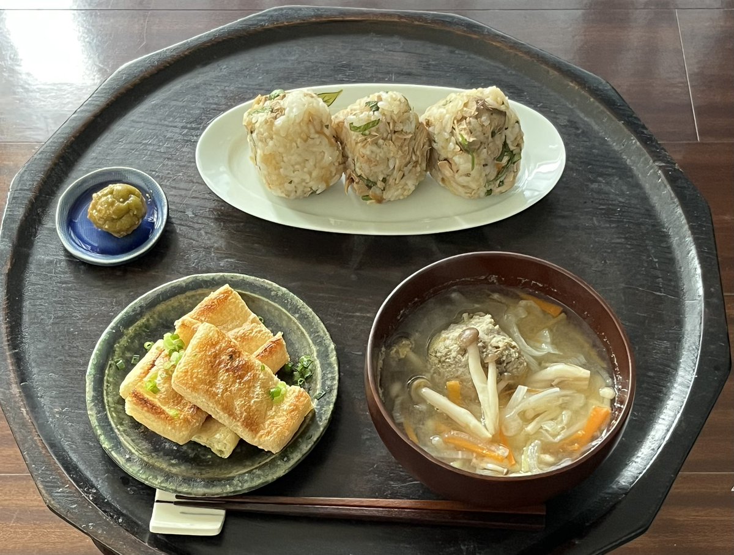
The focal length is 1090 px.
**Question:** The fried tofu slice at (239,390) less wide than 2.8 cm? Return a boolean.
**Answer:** False

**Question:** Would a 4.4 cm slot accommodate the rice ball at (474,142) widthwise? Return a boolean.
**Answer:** False

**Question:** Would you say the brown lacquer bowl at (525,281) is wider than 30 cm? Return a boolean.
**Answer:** False

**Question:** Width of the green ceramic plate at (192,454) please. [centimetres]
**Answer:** 15.1

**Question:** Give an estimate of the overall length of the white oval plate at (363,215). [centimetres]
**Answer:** 24.9

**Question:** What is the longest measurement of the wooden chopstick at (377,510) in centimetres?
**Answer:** 21.1

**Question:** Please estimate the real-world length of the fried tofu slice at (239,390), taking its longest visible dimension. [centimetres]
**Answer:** 7.8

